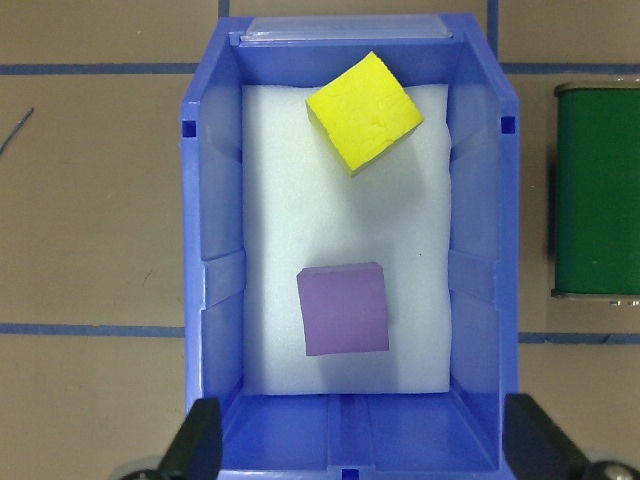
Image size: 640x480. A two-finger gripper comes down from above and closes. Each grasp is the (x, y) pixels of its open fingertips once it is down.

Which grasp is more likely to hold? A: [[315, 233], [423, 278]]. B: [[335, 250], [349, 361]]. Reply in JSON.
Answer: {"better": "B", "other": "slips"}

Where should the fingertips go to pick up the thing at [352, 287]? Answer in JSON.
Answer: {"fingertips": [[290, 310], [396, 301]]}

